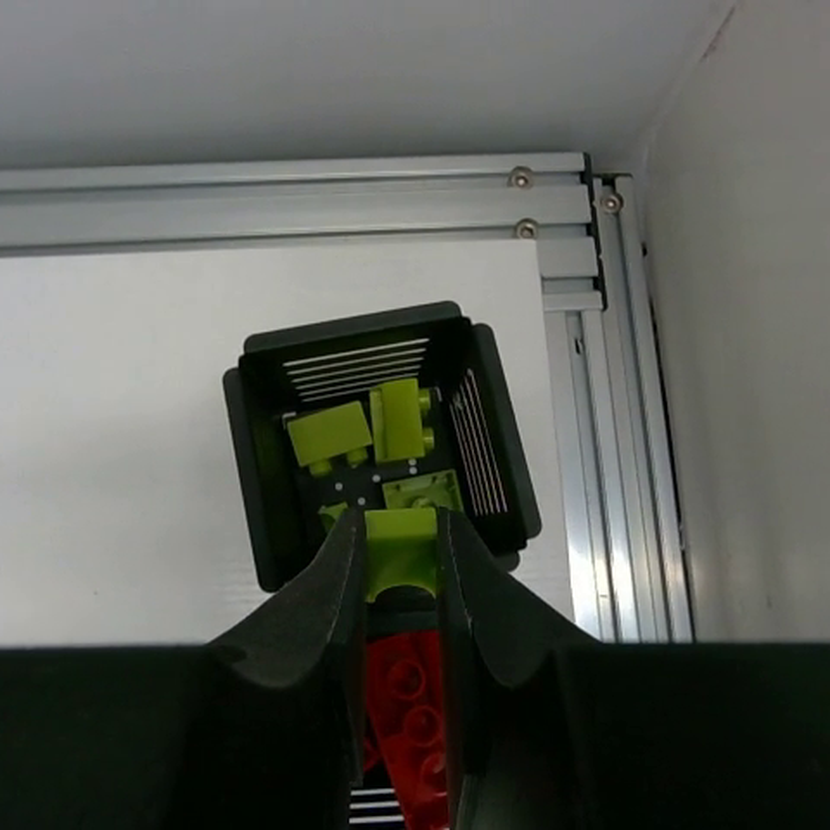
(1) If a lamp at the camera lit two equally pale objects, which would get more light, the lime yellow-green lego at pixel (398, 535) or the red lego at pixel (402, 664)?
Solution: The lime yellow-green lego.
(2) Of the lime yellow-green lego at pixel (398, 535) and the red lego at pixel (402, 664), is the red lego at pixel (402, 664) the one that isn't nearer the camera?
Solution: Yes.
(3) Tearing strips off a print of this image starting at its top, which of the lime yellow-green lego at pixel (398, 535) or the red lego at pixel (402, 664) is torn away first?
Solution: The lime yellow-green lego.
